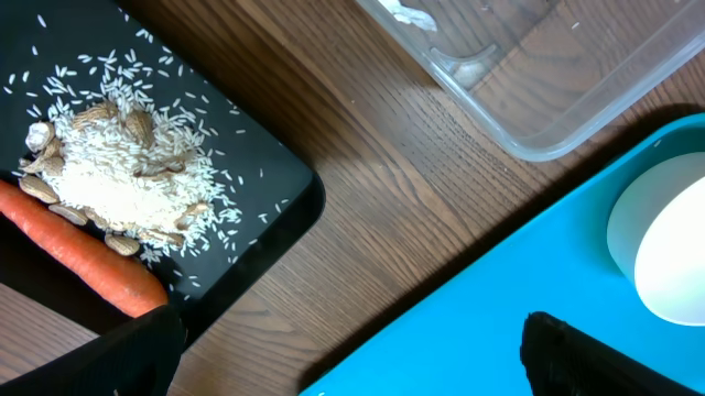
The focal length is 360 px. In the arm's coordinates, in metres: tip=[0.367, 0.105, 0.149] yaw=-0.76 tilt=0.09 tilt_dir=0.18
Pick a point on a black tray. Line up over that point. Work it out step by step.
Black tray: at (253, 165)
Where the gripper would land: (341, 160)
Offset right in the image ≈ -0.058 m
Offset up in the image ≈ -0.003 m
Image right, in the arm's axes = (cos(yaw), sin(yaw)) = (cos(-0.76), sin(-0.76)) = (0.725, -0.689)
Image up, in the arm's axes = (-sin(yaw), cos(yaw)) = (0.689, 0.725)
Move = offset right × image right + offset up × image up = -0.058 × (0.725, -0.689) + (-0.003) × (0.689, 0.725) = (-0.044, 0.038) m
New position = tip + move = (0.367, 0.105) + (-0.044, 0.038) = (0.323, 0.143) m
Distance to move = √((-0.044)² + 0.038²) = 0.058 m
Lined up to begin with (within 0.02 m)? 0.058 ≥ 0.02, so no
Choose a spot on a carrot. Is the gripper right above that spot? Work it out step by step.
Carrot: at (76, 248)
Where the gripper would land: (341, 160)
Offset right in the image ≈ -0.176 m
Offset up in the image ≈ -0.056 m
Image right, in the arm's axes = (cos(yaw), sin(yaw)) = (cos(-0.76), sin(-0.76)) = (0.725, -0.689)
Image up, in the arm's axes = (-sin(yaw), cos(yaw)) = (0.689, 0.725)
Move = offset right × image right + offset up × image up = -0.176 × (0.725, -0.689) + (-0.056) × (0.689, 0.725) = (-0.166, 0.081) m
New position = tip + move = (0.367, 0.105) + (-0.166, 0.081) = (0.201, 0.186) m
Distance to move = √((-0.166)² + 0.081²) = 0.185 m
Lined up (within 0.02 m)? 0.185 ≥ 0.02, so no
